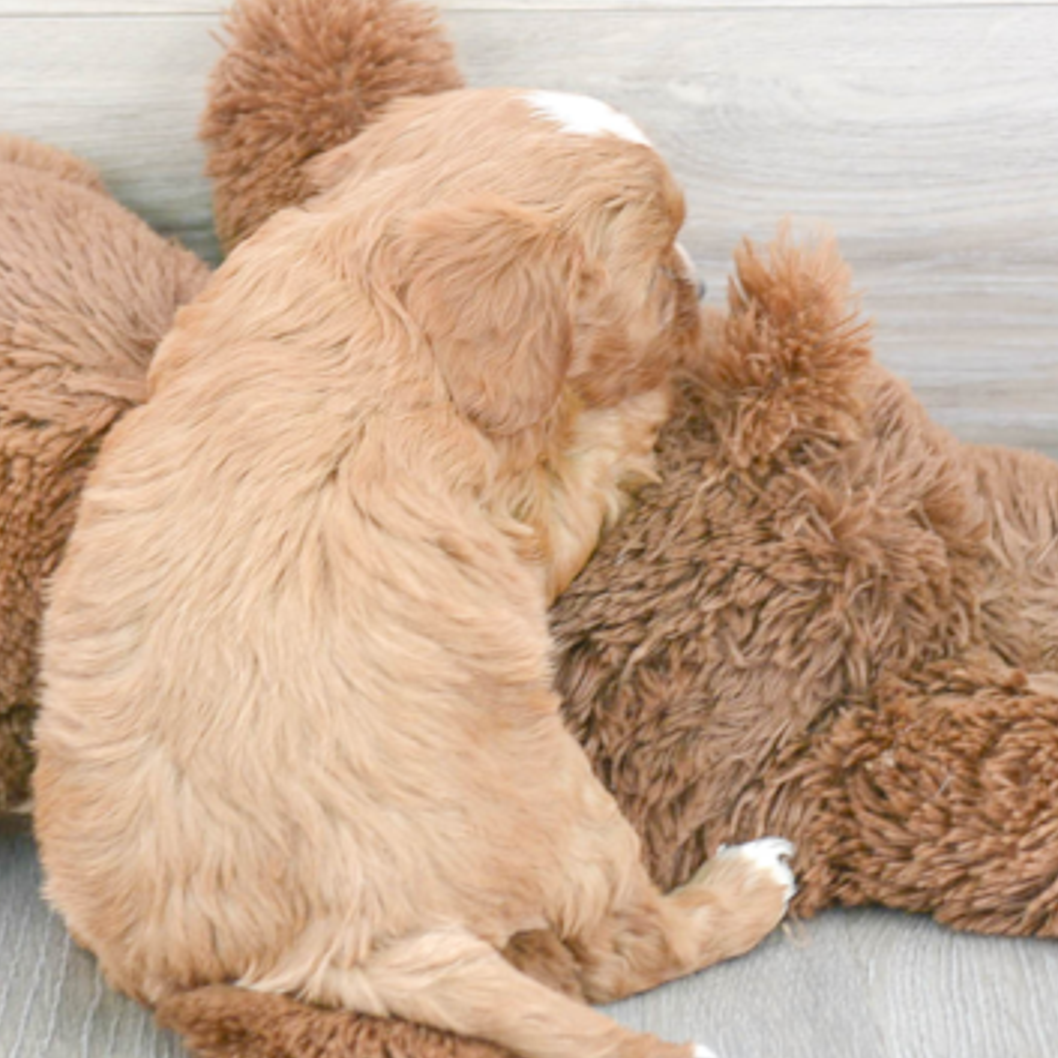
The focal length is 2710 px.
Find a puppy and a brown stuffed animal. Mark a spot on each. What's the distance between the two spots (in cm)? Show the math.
Puppy: pixel (388, 597), depth ~ 67.9 cm
Brown stuffed animal: pixel (690, 645), depth ~ 76.1 cm
Offset across the image ~ 8.8 cm
Depth offset = 76.1 - 67.9 = 8.2 cm
Straight-line distance = sqrt(offset across the image**2 + depth offset**2) = sqrt(8.8**2 + 8.2**2) = 12.0 cm
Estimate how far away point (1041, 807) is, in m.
0.74
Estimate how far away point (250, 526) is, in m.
0.68
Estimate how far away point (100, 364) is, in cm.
77.6
